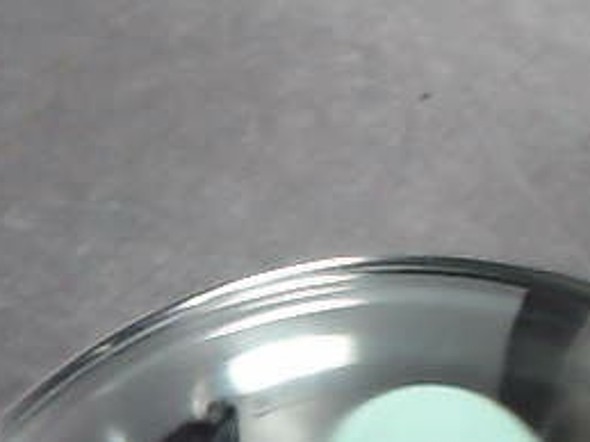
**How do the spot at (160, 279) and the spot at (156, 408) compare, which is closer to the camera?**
The spot at (156, 408).

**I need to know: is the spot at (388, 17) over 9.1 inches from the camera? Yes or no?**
Yes

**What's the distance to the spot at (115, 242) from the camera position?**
It's roughly 17.1 inches from the lens.

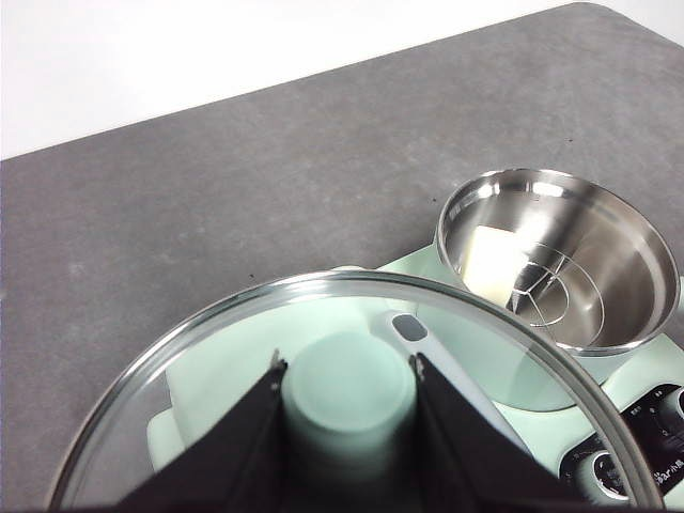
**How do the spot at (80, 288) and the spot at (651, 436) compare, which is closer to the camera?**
The spot at (651, 436).

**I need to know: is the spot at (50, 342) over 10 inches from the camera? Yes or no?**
Yes

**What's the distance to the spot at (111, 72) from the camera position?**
It's roughly 21.6 inches from the lens.

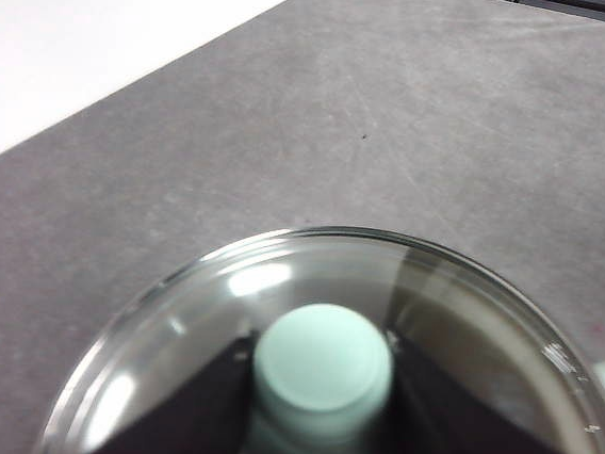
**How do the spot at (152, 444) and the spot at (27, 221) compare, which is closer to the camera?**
The spot at (152, 444).

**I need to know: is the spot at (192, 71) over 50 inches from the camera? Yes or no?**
No

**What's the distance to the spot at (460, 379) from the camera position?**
It's roughly 6.3 inches from the lens.

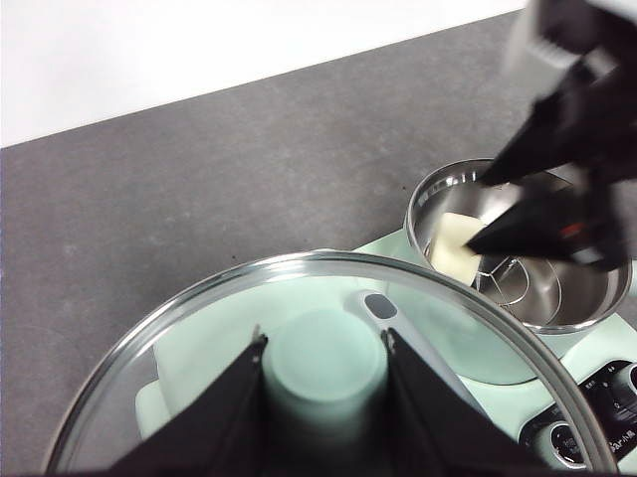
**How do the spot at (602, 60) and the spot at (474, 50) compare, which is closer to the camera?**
The spot at (602, 60).

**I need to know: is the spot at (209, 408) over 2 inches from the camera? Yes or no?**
Yes

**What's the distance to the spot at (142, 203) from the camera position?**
It's roughly 20.0 inches from the lens.

